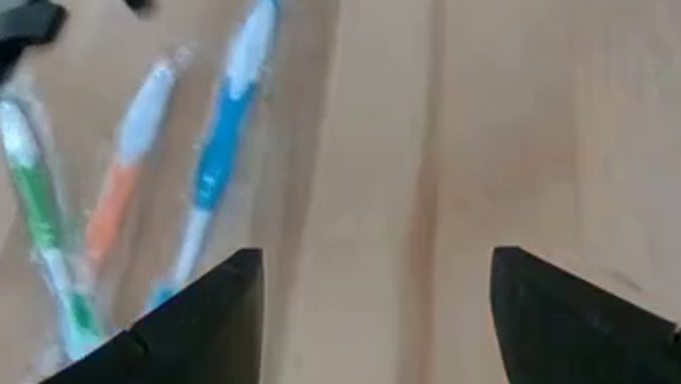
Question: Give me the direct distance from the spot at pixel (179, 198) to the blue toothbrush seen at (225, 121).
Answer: 37 millimeters.

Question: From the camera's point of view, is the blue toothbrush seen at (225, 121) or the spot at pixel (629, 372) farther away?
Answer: The blue toothbrush seen at (225, 121).

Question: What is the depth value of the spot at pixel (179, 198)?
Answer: 261 millimeters.

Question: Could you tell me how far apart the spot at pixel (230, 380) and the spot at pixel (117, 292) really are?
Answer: 183 millimeters.

